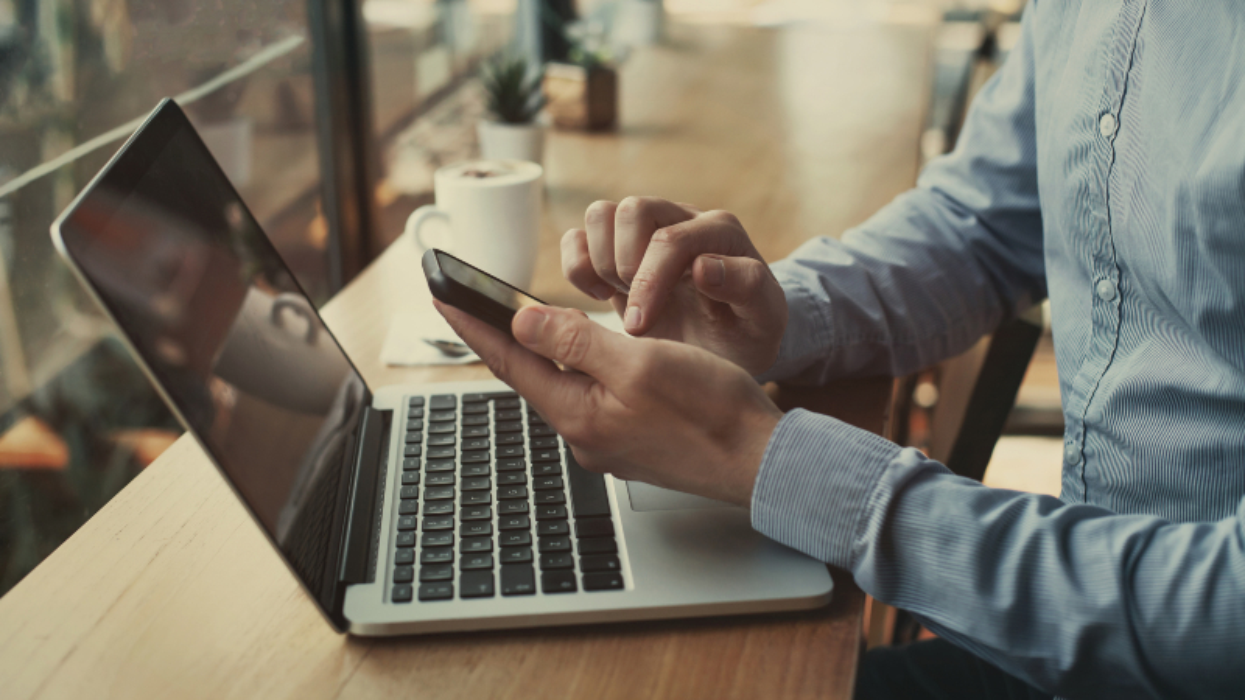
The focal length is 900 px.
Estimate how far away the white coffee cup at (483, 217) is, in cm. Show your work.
Edges: (406, 224), (540, 224)
Actual size ≈ 14.0 cm
Size in pixels = 540 − 406 = 134 px
Distance = focal length × actual size ÷ size in pixels = 900 × 14.0 ÷ 134 = 94.0 cm
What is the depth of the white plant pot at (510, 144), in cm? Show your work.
Edges: (477, 138), (544, 143)
Actual size ≈ 9.7 cm
Size in pixels = √((544 − 477)² + (143 − 138)²) = 67 px
Distance = focal length × actual size ÷ size in pixels = 900 × 9.7 ÷ 67 = 130.3 cm
